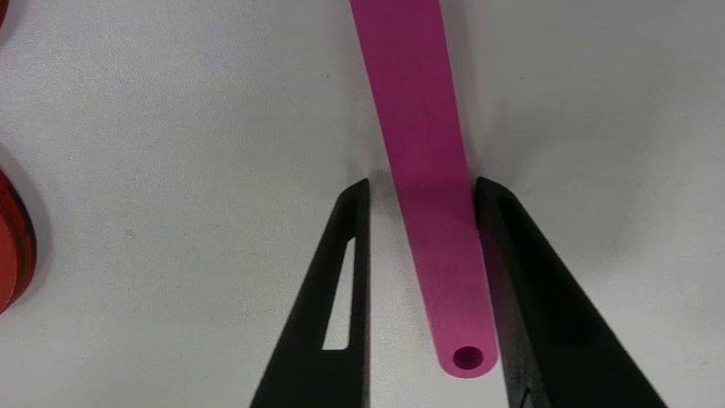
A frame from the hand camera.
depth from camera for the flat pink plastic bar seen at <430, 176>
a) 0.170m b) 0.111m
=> b)
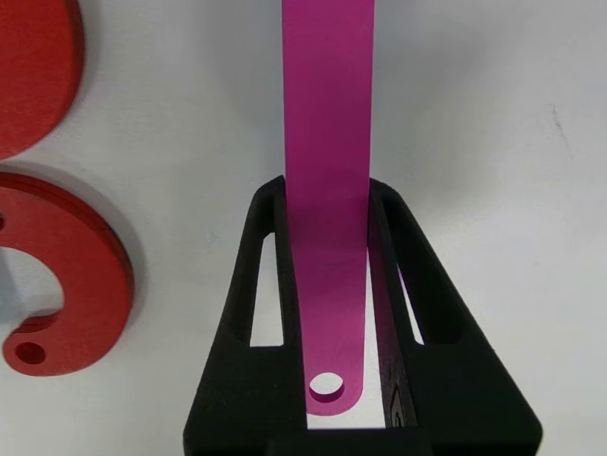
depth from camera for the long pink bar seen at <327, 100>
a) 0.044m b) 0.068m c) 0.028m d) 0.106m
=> d)
